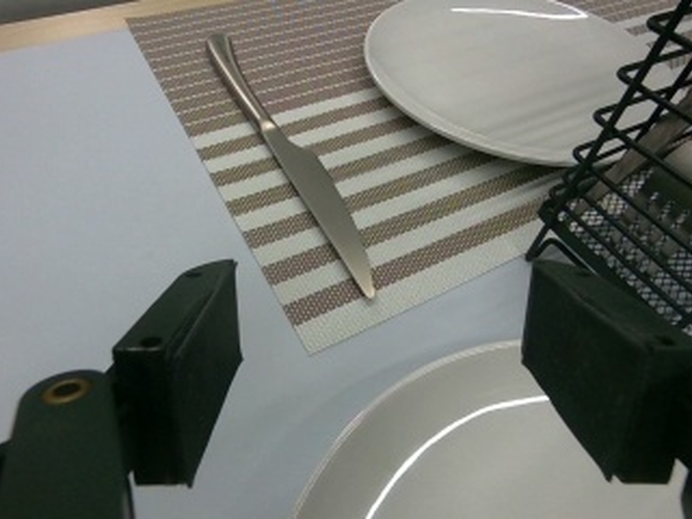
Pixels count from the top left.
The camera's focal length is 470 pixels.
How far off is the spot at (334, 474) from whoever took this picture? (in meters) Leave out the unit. 0.143
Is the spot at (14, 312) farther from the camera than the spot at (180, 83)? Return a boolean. False
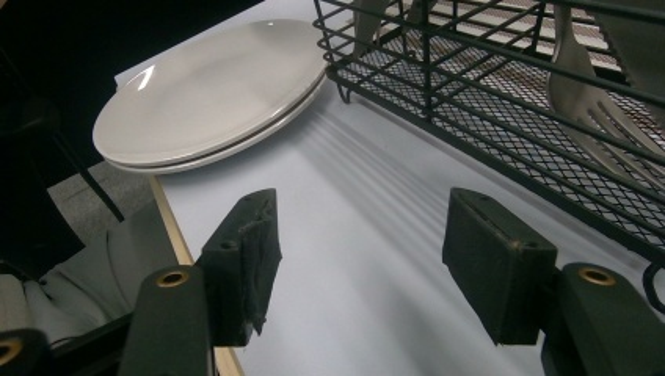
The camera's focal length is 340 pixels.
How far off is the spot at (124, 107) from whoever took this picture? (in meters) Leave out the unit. 0.291
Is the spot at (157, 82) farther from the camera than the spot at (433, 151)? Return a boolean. True
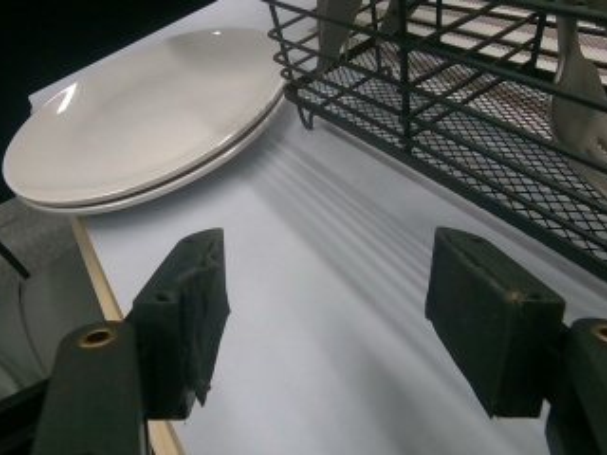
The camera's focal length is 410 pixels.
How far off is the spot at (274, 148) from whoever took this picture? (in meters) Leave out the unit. 0.245
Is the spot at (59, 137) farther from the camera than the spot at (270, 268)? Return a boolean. True
